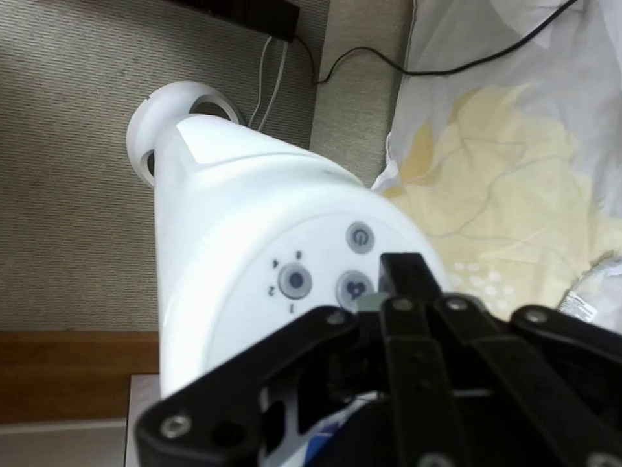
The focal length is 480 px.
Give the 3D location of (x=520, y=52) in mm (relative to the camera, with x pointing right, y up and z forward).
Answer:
(225, 194, 512)

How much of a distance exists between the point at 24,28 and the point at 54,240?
1.365 ft

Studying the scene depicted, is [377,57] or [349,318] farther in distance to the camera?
[377,57]

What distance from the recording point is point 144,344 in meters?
1.11

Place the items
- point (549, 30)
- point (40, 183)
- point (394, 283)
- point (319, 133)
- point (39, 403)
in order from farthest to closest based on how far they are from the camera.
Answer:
1. point (39, 403)
2. point (40, 183)
3. point (319, 133)
4. point (549, 30)
5. point (394, 283)

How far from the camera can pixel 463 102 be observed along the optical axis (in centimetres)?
56.7

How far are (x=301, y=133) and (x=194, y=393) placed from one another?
102.9cm

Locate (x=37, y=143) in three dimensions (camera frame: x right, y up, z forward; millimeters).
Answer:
(-547, 181, 953)

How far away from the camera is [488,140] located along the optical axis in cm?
53.7

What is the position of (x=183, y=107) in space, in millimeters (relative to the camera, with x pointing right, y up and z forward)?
(-256, 254, 957)

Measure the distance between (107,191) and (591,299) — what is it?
2.981 feet

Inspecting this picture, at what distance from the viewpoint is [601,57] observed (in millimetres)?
510

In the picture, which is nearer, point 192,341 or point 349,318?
point 349,318

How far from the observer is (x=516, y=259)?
54.2cm

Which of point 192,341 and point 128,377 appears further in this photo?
point 128,377

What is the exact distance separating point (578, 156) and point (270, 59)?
2.259ft

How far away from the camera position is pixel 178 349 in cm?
15.9

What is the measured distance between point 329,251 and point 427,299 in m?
0.05

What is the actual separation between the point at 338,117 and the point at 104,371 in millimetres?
787

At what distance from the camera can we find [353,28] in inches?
30.17

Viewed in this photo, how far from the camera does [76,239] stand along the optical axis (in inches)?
40.26

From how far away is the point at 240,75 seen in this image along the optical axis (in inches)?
40.46

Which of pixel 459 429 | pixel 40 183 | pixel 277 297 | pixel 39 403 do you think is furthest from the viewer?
pixel 39 403
